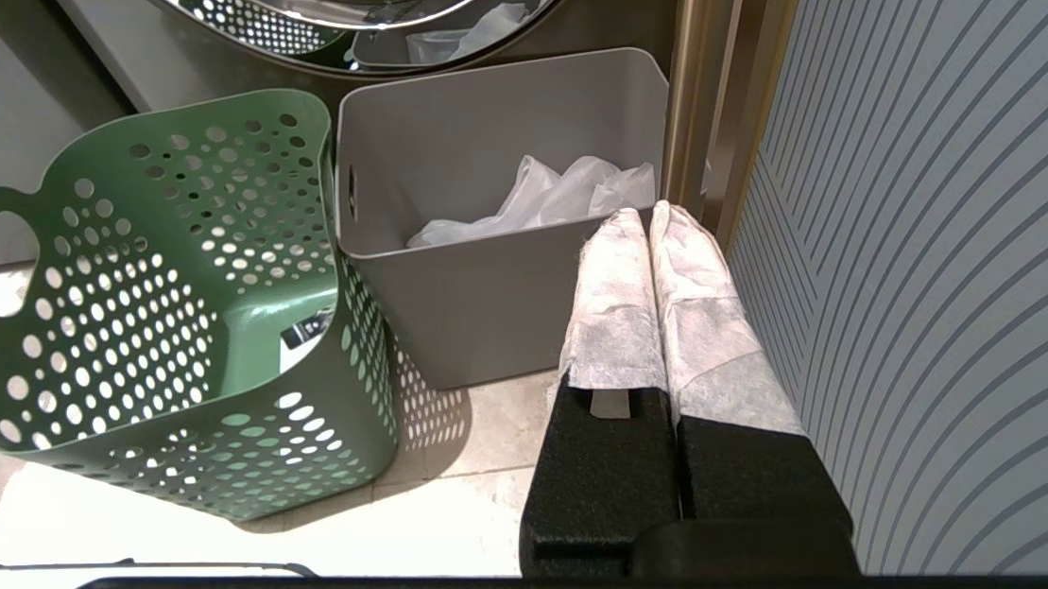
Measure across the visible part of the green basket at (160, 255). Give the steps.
Physical size: about 42.3 cm
Edges: (133, 116), (211, 512)
Size in the image = sqrt((211 - 133)^2 + (512 - 116)^2) = 404 px
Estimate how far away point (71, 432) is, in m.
0.535
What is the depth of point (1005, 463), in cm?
21.1
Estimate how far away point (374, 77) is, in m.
0.718
